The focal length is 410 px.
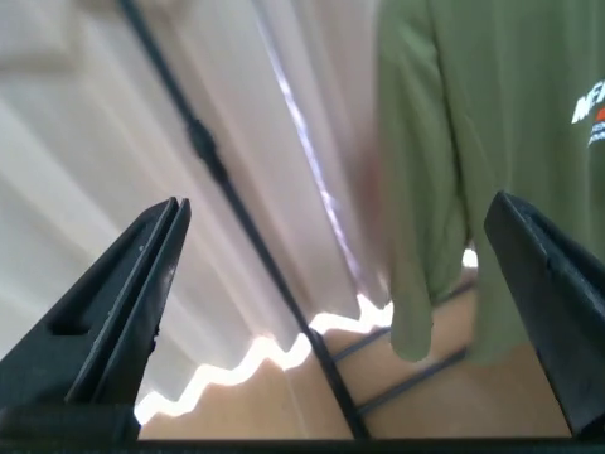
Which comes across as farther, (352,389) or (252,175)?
(352,389)

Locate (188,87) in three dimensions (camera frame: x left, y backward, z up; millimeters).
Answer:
(191, -696, 234)

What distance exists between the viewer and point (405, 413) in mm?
1036

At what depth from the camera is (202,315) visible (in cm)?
103.8

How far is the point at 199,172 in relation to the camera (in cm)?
77.5

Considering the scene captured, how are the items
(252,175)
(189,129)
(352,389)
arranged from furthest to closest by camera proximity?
(352,389) > (252,175) > (189,129)

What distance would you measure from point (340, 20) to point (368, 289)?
70.6 centimetres

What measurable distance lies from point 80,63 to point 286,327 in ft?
2.64

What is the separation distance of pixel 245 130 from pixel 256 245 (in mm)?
226

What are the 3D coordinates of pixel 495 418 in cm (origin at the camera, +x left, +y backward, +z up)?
(-46.1, -98.4, -45.5)

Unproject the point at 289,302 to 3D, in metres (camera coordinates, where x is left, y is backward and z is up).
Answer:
(0.027, -0.825, -0.147)

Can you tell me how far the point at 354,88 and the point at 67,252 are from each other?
638mm

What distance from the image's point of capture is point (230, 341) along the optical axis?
3.793 ft

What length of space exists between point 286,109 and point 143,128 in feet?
0.81

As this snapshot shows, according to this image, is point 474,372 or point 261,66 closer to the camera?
point 261,66

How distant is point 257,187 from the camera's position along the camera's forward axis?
88.2 cm

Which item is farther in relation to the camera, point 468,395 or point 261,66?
point 468,395

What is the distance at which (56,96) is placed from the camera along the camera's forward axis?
63.0 cm

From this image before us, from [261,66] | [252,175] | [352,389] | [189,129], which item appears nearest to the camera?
[189,129]

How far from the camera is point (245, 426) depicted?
113.5 cm

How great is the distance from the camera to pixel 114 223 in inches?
30.51

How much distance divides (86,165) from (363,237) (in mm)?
617

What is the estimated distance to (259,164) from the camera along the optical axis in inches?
32.98
